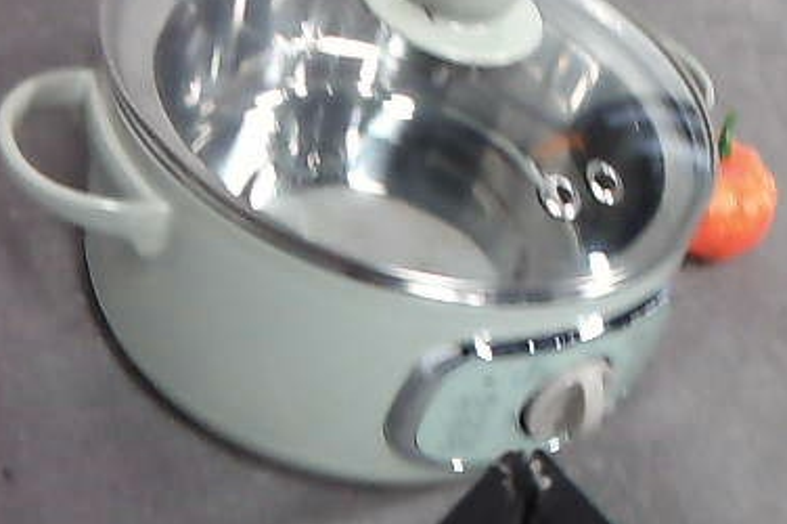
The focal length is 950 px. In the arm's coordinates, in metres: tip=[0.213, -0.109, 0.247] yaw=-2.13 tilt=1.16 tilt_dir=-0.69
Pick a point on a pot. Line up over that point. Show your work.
Pot: at (390, 206)
Going straight down, the gripper lands: below the image
Offset right in the image ≈ -0.007 m
Offset up in the image ≈ 0.308 m
Image right, in the arm's axes = (cos(yaw), sin(yaw)) = (cos(-2.13), sin(-2.13)) = (-0.531, -0.848)
Image up, in the arm's axes = (-sin(yaw), cos(yaw)) = (0.848, -0.531)
Move = offset right × image right + offset up × image up = -0.007 × (-0.531, -0.848) + 0.308 × (0.848, -0.531) = (0.265, -0.158) m
Target = tip + move = (0.213, -0.109) + (0.265, -0.158) = (0.478, -0.267) m
Distance to move = √(0.265² + (-0.158)²) = 0.309 m
Already lined up (within 0.02 m)? 0.309 ≥ 0.02, so no
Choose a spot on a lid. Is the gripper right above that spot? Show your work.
Lid: at (321, 95)
Going straight down, the gripper lands: below the image
Offset right in the image ≈ -0.051 m
Offset up in the image ≈ 0.311 m
Image right, in the arm's axes = (cos(yaw), sin(yaw)) = (cos(-2.13), sin(-2.13)) = (-0.531, -0.848)
Image up, in the arm's axes = (-sin(yaw), cos(yaw)) = (0.848, -0.531)
Move = offset right × image right + offset up × image up = -0.051 × (-0.531, -0.848) + 0.311 × (0.848, -0.531) = (0.291, -0.122) m
Target = tip + move = (0.213, -0.109) + (0.291, -0.122) = (0.504, -0.231) m
Distance to move = √(0.291² + (-0.122)²) = 0.316 m
Lined up (within 0.02 m)? 0.316 ≥ 0.02, so no
